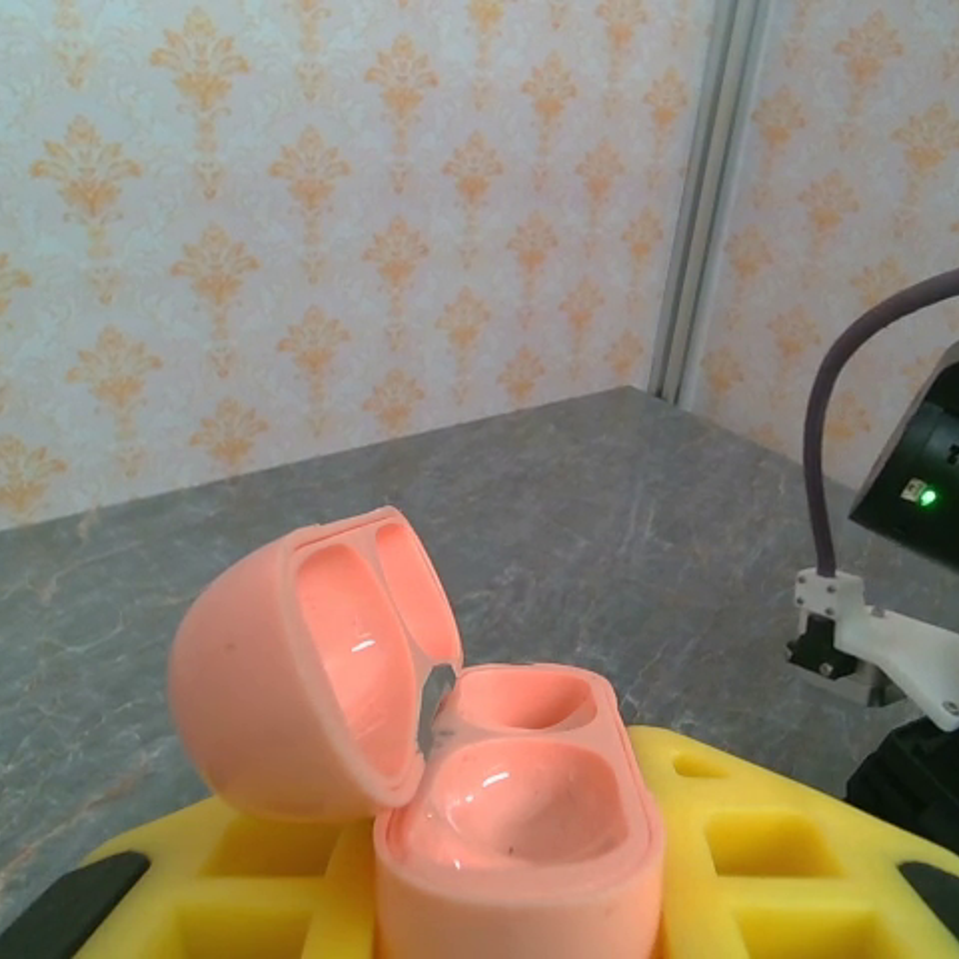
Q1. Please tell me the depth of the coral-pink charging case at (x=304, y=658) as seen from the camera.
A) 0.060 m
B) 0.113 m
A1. A

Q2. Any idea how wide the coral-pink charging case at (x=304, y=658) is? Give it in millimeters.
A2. 23 mm

